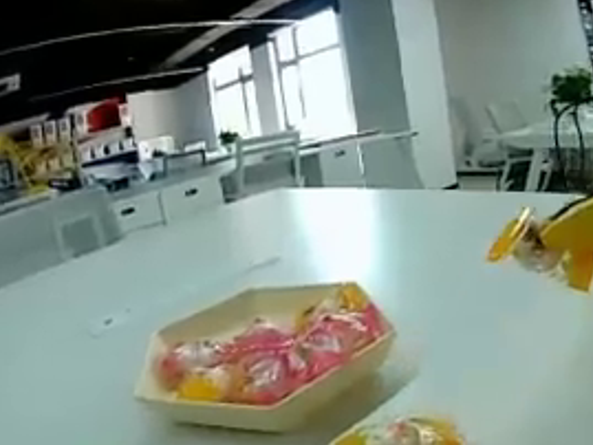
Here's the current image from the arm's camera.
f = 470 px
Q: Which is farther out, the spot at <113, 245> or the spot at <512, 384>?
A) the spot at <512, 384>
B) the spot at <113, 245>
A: B
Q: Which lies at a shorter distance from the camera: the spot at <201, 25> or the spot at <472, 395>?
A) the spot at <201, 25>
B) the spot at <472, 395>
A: B
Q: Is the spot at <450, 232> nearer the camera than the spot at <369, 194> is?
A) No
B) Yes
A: B
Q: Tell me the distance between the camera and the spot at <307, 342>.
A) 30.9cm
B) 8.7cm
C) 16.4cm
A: A
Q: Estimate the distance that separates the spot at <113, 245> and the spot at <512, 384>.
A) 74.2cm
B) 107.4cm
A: B
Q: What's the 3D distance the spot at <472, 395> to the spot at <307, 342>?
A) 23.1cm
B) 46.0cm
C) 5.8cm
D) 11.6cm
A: D
